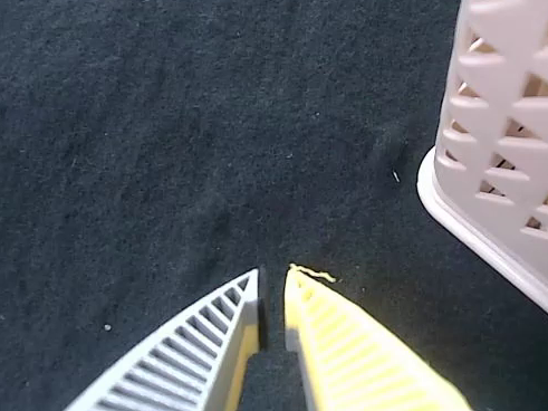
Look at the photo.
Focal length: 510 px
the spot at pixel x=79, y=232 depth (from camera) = 19.6 cm
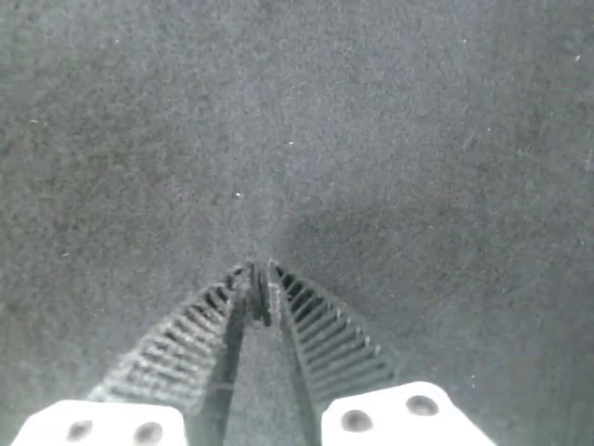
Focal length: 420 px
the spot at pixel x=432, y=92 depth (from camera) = 14.1 cm
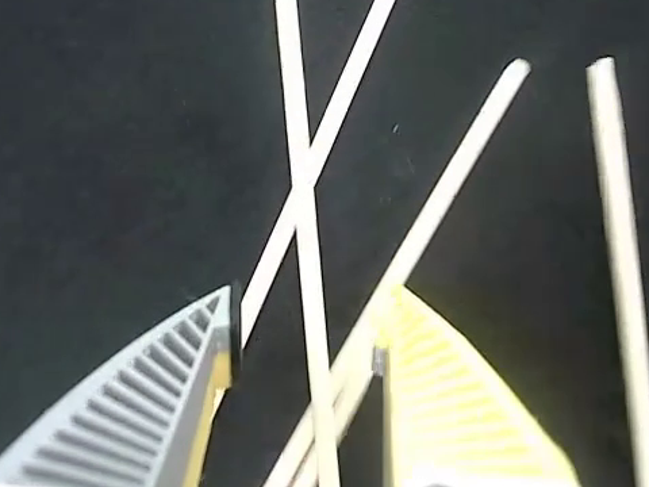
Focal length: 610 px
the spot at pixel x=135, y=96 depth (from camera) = 17.6 cm
